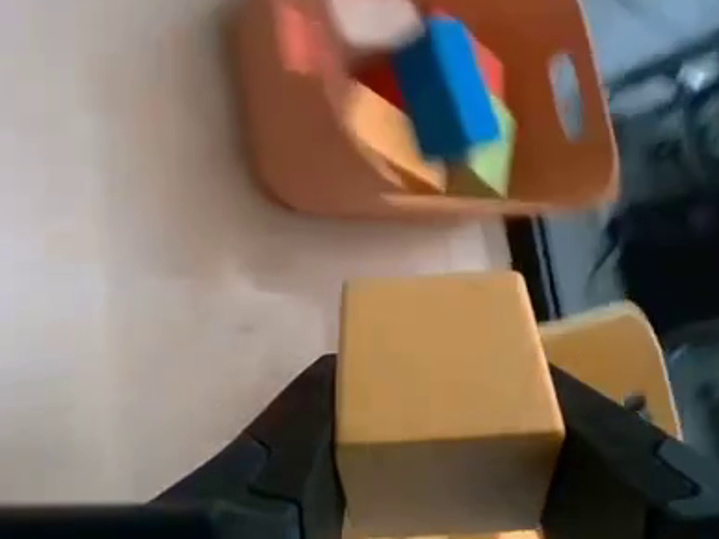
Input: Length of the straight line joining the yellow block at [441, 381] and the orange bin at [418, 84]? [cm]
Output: ~22.8 cm
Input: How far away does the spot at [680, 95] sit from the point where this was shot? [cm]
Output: ~244.6 cm
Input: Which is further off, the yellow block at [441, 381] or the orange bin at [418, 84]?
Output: The orange bin
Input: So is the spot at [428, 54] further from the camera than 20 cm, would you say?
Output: Yes
